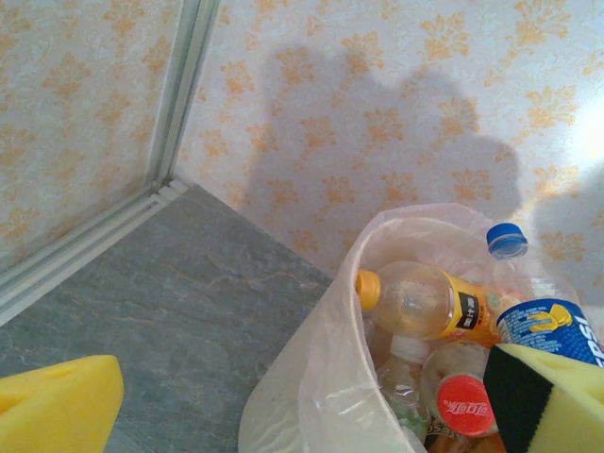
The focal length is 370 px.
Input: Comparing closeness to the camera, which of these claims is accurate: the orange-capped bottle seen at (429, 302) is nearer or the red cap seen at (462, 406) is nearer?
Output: the red cap is nearer
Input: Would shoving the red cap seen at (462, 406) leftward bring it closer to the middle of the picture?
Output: yes
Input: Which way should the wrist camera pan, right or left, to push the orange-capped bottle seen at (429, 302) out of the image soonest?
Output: left
